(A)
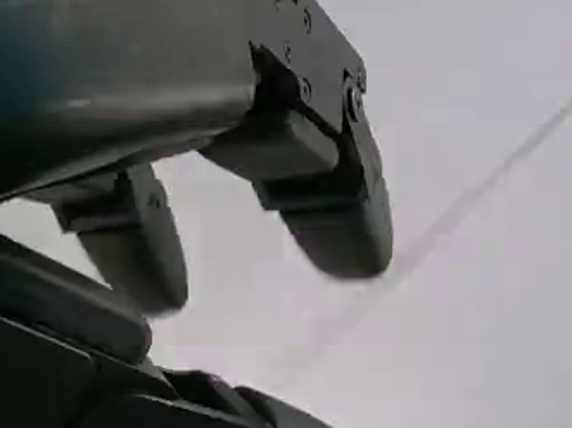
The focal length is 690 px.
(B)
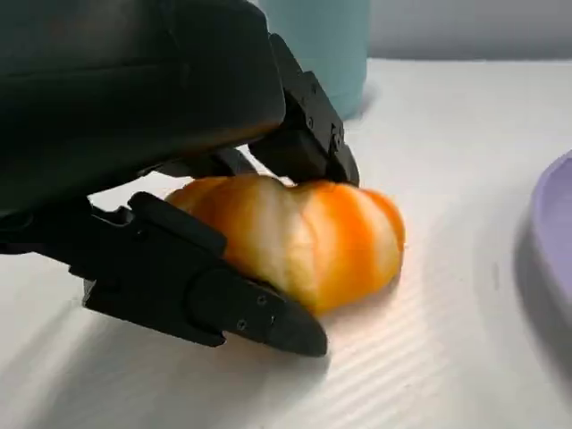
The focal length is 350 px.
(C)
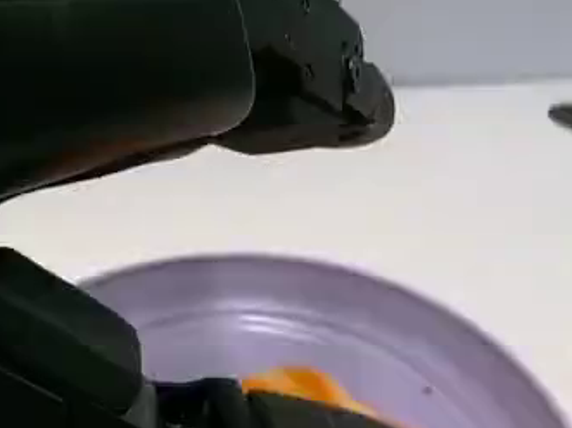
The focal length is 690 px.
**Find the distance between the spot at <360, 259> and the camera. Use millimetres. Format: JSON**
{"result_mm": 313}

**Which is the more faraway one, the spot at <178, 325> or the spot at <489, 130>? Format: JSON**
{"result": "spot at <489, 130>"}

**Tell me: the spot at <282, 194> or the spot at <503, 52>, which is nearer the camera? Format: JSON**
{"result": "spot at <282, 194>"}

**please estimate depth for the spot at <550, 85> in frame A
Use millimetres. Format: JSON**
{"result_mm": 574}

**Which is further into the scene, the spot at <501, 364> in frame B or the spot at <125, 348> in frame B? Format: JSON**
{"result": "spot at <125, 348> in frame B"}

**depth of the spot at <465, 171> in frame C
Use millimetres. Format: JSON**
{"result_mm": 387}

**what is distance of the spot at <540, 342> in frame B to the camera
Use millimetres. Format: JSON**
{"result_mm": 131}

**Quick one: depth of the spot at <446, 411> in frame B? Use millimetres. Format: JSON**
{"result_mm": 118}

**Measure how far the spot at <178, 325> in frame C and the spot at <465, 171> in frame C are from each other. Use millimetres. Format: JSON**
{"result_mm": 205}

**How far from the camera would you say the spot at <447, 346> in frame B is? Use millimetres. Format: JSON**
{"result_mm": 135}

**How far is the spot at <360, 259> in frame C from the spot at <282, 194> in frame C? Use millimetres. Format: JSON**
{"result_mm": 68}

